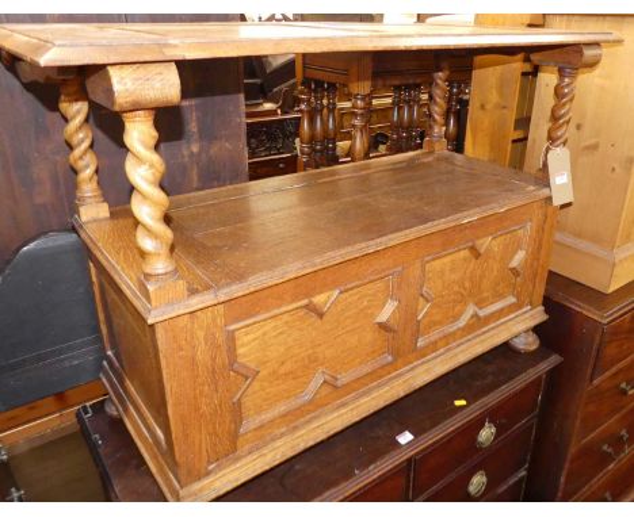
Would you mind estimating how wide the turned spindle located at <148, 194> is (m)? Format: JSON
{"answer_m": 0.05}
how long is the turned spindle located at <148, 194> actually, not in the image
(in m) Format: JSON
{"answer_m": 0.25}
Need the carved front panel located at <310, 348>'s length. (in m) Format: JSON
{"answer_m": 0.32}
distance from the paper tag located at <560, 175> to the turned spindle located at <148, 194> (m)? Format: JSON
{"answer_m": 0.90}
Which is nearer to us in this shot, the turned spindle located at <148, 194> or the paper tag located at <560, 175>? Format: JSON
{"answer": "turned spindle"}
